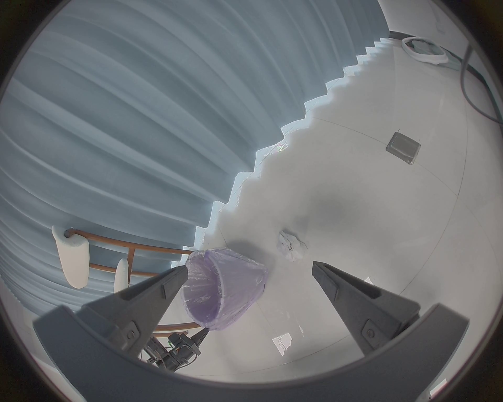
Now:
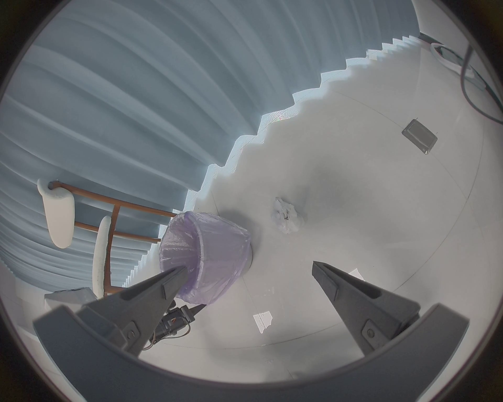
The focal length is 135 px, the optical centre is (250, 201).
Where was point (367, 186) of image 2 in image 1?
[360, 207]
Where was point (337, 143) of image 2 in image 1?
[327, 170]
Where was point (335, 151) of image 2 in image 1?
[327, 178]
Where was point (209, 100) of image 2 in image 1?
[207, 146]
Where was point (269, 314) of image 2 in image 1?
[289, 336]
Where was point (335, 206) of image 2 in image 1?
[333, 230]
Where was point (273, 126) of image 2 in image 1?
[268, 160]
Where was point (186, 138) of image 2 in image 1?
[191, 183]
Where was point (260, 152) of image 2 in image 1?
[259, 187]
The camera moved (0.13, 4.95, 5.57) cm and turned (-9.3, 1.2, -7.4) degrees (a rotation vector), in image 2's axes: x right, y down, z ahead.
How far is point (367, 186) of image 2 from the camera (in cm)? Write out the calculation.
In image 1: (360, 207)
Lens distortion: too large to triangulate
Depth: about 32.7 cm
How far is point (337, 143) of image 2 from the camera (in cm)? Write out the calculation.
In image 1: (327, 170)
Lens distortion: too large to triangulate
Depth: about 41.3 cm
